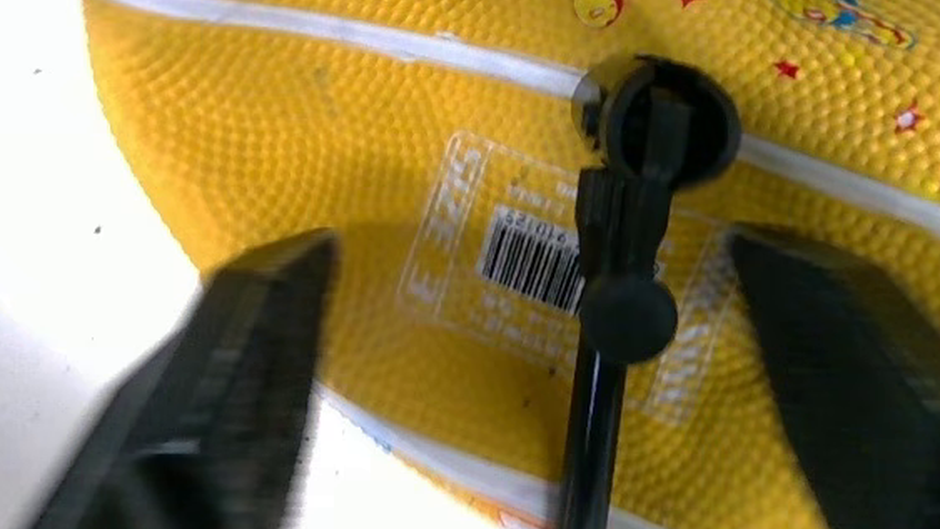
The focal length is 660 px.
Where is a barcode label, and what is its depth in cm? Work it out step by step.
Location: (528, 256)
Edge pixels: (522, 294), (550, 222)
Size in the image = √((550 - 522)² + (294 - 222)²) = 77 px
Real size ≈ 1.3 cm
Depth = focal length · real size / size in the image = 660 · 1.3 / 77 = 11.1 cm
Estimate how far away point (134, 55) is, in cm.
9.9
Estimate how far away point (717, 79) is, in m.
0.10
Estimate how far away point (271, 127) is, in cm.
10.5
